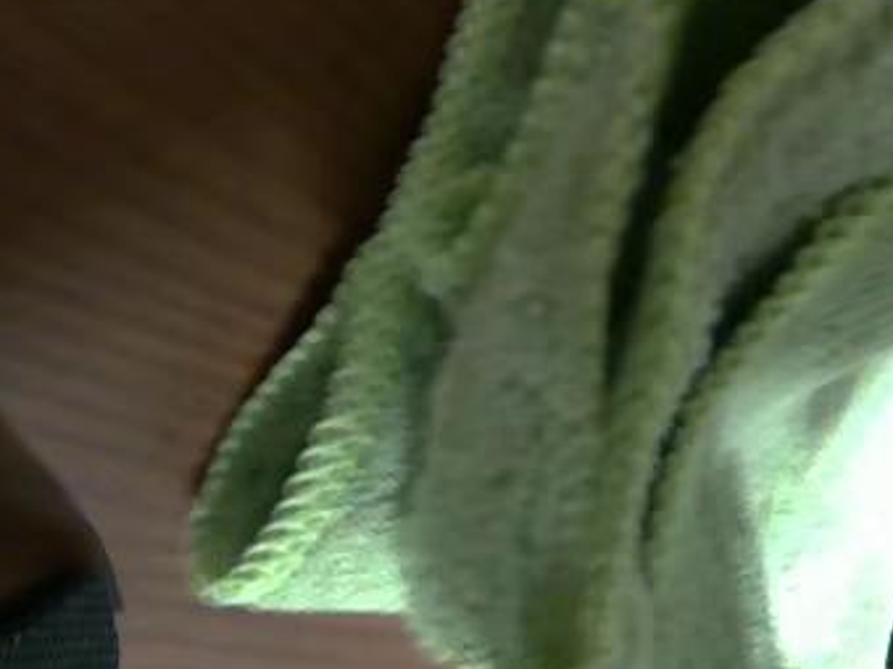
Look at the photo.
The green cloth at column 709, row 19: how far in front of the fingers, along the direction the hand points? In inches, please. Format: JSON
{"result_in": 0.8}
Is the green cloth at column 709, row 19 to your left, gripper-wise? Format: JSON
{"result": false}
up/down in my cam frame to face the green cloth at column 709, row 19
Format: JSON
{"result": "up"}
